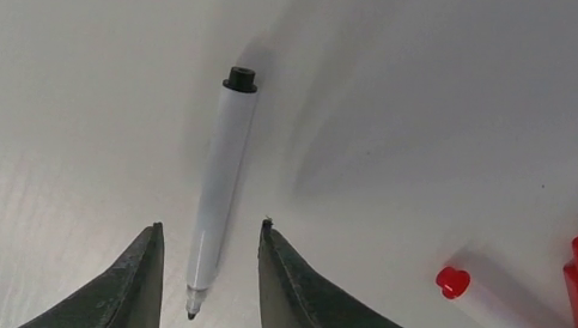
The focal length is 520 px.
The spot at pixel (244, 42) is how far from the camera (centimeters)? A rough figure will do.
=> 14
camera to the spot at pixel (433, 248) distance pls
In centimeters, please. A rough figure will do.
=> 16
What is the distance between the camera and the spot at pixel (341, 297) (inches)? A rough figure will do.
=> 4
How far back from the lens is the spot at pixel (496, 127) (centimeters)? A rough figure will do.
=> 15
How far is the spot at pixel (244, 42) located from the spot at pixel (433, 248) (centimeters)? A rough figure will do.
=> 8
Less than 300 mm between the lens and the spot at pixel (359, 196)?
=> yes
